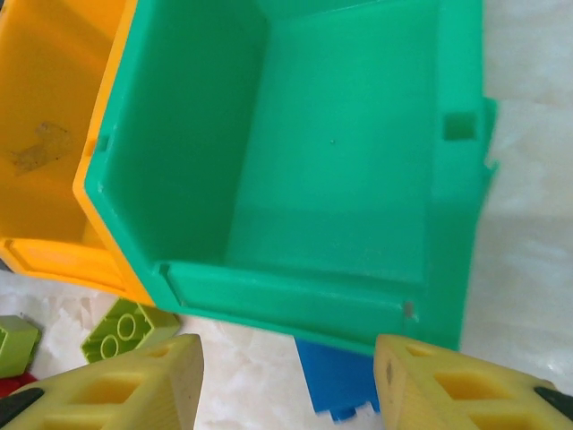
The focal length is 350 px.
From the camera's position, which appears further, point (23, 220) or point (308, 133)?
point (23, 220)

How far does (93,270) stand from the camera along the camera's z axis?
171 millimetres

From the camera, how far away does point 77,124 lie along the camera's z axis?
0.229m

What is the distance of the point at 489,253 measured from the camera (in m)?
0.140

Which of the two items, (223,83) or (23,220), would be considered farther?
(23,220)

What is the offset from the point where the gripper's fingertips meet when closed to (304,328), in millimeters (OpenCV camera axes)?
(6, 4, 32)

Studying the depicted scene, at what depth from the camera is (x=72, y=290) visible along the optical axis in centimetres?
24.4

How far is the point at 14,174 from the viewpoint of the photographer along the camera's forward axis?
0.654 ft

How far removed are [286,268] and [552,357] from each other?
0.109 metres

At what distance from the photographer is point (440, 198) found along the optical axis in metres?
0.099

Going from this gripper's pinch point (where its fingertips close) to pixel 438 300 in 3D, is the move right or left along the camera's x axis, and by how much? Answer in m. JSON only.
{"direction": "right", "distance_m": 0.042}

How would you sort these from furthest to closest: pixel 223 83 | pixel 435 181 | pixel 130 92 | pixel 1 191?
pixel 1 191, pixel 223 83, pixel 130 92, pixel 435 181

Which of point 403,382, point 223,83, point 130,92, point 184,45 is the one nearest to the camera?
point 403,382

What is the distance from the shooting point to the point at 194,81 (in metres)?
0.153

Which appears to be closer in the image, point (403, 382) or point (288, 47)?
point (403, 382)

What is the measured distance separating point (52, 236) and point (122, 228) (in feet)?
0.416

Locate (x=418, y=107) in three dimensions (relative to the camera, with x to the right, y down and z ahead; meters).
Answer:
(0.061, -0.051, 0.162)

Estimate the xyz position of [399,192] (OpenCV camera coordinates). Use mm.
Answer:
(50, -12, 157)

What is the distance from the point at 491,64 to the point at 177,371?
17.3 centimetres

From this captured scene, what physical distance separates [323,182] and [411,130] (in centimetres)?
4.7

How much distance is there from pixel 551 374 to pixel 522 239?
49 mm

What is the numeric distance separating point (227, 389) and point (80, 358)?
11.6cm

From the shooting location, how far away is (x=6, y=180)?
19.6cm

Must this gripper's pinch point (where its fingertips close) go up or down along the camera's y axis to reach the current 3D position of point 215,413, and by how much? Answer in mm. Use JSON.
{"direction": "down", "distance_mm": 63}

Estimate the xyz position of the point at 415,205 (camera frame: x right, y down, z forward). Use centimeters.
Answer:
(5.6, -0.6, 15.1)

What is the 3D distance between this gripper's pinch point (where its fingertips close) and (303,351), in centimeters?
4.2

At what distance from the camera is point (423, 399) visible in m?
0.063
